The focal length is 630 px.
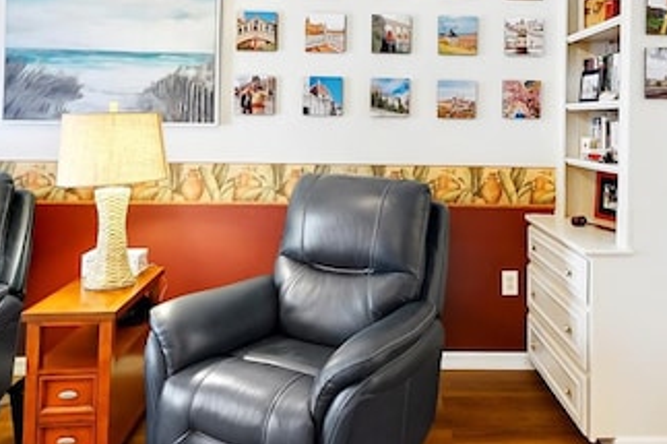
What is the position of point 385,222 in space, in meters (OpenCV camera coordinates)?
(0.22, -0.01, 2.53)

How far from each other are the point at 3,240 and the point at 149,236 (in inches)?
26.1

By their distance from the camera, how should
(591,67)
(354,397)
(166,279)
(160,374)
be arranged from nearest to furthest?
(354,397) → (160,374) → (591,67) → (166,279)

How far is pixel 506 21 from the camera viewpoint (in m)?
3.08

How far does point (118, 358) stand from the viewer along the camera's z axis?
267 centimetres

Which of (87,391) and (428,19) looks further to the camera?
(428,19)

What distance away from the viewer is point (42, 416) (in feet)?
8.33

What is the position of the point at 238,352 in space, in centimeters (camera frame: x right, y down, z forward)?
(-32, 45, 246)

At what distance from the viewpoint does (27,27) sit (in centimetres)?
332

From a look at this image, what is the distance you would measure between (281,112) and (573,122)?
4.89 feet

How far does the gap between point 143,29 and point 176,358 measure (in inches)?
69.1

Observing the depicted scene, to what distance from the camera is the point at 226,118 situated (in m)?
3.32

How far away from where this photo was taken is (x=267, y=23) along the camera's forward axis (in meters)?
3.21

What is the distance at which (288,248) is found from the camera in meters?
2.78

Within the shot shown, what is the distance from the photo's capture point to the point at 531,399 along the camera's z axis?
118 inches

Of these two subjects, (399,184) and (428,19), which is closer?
(399,184)

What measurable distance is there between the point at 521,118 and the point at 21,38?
250 cm

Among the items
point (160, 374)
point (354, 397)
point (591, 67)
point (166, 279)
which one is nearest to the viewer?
point (354, 397)

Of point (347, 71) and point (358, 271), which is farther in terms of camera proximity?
point (347, 71)

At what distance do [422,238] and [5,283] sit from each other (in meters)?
1.69

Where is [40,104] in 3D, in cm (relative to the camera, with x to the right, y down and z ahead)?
(-139, -60, 337)

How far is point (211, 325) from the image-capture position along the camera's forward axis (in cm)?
239

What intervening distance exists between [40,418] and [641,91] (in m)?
2.47
